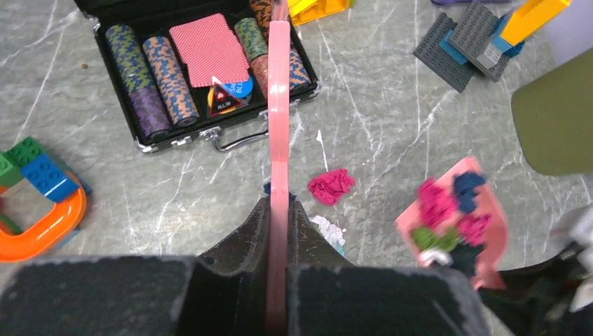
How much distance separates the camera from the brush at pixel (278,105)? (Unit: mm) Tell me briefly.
Around 119mm.
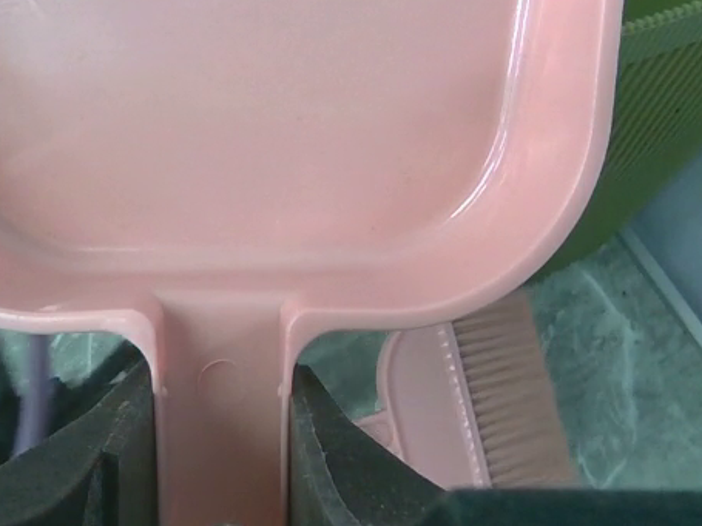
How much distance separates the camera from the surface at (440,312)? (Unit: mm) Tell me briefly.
Around 127mm.
